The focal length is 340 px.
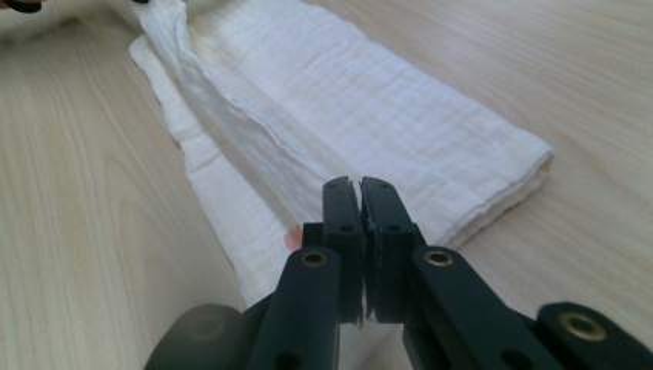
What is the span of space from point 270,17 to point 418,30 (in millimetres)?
103

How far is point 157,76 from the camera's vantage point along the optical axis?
23.6cm

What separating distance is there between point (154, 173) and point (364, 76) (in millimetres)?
130

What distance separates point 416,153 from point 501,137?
0.036 meters

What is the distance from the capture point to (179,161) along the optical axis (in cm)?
19.0

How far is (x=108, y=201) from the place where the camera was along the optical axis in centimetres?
18.1

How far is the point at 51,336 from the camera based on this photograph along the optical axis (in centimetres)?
14.4

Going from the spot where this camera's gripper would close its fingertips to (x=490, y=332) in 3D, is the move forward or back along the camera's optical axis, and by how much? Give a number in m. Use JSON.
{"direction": "back", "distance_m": 0.063}

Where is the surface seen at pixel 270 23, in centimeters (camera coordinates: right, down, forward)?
(-3.9, -11.2, 23.3)

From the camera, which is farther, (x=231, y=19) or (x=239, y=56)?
(x=231, y=19)

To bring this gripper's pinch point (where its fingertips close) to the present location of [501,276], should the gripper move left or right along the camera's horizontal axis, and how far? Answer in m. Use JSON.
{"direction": "right", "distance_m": 0.058}

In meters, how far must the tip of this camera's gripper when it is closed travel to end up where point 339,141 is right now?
0.065

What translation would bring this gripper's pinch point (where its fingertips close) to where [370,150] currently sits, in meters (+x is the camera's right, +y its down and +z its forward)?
(0.013, -0.023, 0.052)

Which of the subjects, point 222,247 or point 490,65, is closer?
point 222,247

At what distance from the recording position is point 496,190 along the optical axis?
12.2 cm

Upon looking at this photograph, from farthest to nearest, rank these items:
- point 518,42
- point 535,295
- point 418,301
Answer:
point 518,42
point 535,295
point 418,301

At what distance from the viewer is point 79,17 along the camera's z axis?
324mm

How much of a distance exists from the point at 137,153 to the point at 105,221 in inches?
1.78

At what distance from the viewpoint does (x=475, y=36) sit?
8.17 inches

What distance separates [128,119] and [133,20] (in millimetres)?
139

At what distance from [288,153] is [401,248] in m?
0.093

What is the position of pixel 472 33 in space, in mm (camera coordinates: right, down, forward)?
(92, -95, 209)

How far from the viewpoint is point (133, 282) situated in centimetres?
15.1

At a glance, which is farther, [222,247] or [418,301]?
[222,247]

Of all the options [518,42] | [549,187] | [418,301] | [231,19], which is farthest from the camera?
[231,19]

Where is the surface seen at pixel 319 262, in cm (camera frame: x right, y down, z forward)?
(-0.1, 1.6, 6.9)

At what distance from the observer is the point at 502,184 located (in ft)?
0.405
